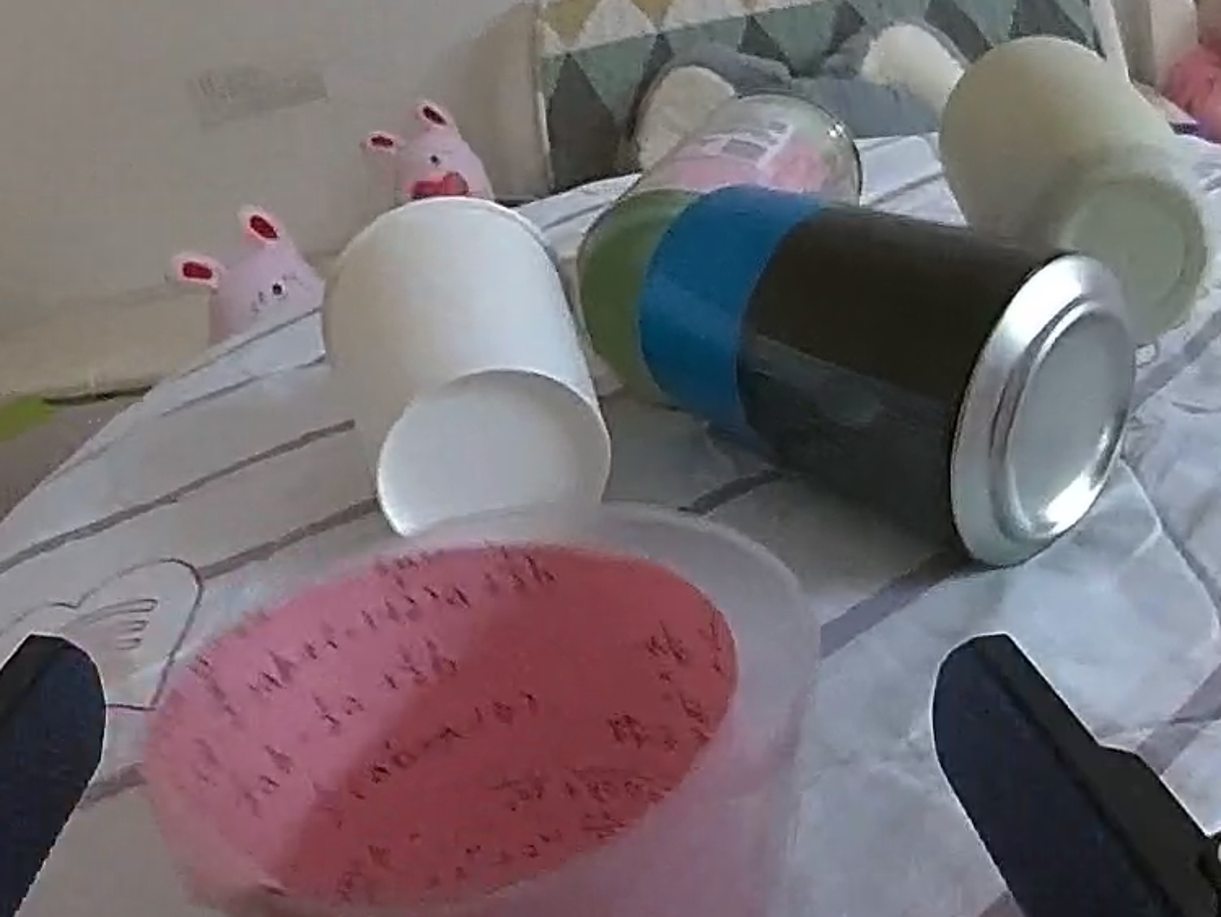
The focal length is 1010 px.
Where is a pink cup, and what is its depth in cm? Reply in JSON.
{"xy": [484, 785], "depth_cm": 12.1}
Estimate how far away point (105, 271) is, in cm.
176.6
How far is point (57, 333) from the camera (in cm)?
165.3
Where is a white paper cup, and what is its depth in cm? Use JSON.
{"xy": [456, 351], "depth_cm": 22.1}
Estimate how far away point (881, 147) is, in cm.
50.2
